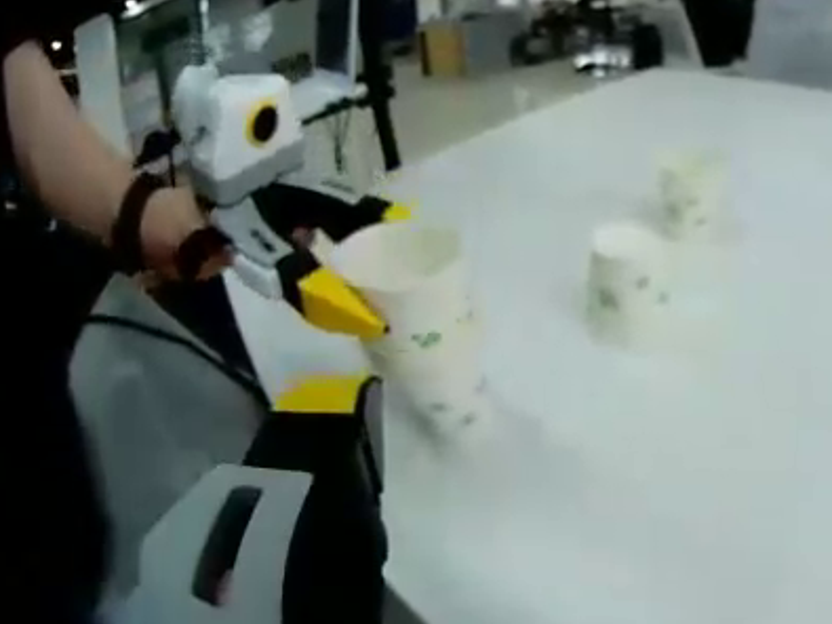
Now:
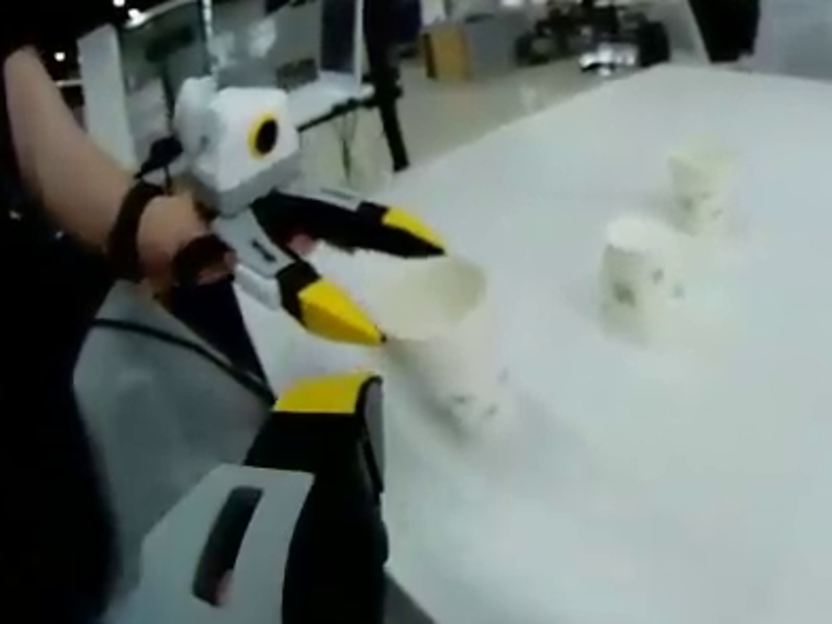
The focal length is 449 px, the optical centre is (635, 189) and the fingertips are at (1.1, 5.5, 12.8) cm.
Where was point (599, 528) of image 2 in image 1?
[579, 532]
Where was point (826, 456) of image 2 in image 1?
[811, 461]
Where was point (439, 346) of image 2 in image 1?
[419, 353]
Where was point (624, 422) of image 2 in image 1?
[607, 427]
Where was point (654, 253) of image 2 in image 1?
[638, 260]
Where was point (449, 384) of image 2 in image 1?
[427, 392]
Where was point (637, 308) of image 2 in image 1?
[621, 314]
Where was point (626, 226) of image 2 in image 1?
[612, 232]
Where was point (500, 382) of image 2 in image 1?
[477, 391]
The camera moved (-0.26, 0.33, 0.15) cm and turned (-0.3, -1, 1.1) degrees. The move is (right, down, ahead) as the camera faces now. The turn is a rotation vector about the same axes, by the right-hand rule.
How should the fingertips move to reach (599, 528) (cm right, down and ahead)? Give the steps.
Same point in image 1: (579, 532)
Lens distortion: too large to triangulate
Depth by eye ~ 19.4 cm
Right of the camera ~ -2.0 cm
Down from the camera ~ 18.6 cm
From the fingertips = (right, down, depth) - fingertips = (-2.0, 18.6, 19.4) - (1.1, 5.5, 12.8) = (-3.1, 13.1, 6.6) cm
Between the fingers? no
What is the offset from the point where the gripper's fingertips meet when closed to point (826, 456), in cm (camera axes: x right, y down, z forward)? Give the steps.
Same point in image 1: (811, 461)
Lens distortion: too large to triangulate
Depth by eye ~ 22.1 cm
Right of the camera ~ 11.7 cm
Down from the camera ~ 16.4 cm
From the fingertips = (right, down, depth) - fingertips = (11.7, 16.4, 22.1) - (1.1, 5.5, 12.8) = (10.6, 10.9, 9.3) cm
Between the fingers? no
